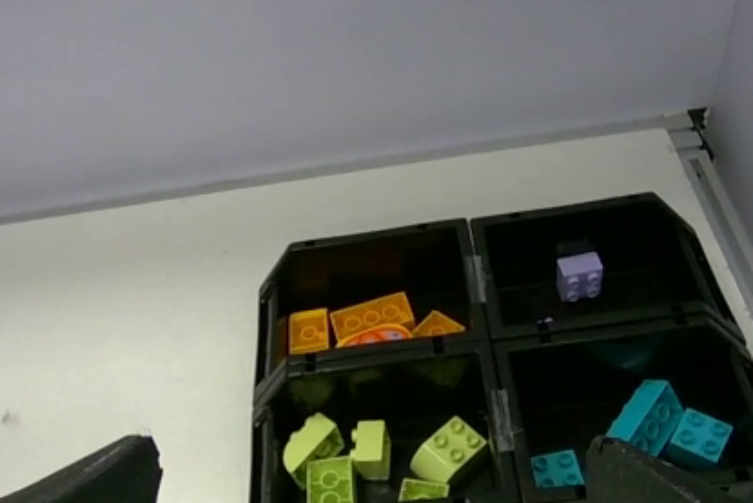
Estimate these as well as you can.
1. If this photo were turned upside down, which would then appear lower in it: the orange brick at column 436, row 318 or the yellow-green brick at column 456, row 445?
the orange brick
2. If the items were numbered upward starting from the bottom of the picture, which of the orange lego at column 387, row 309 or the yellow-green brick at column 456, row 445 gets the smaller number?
the yellow-green brick
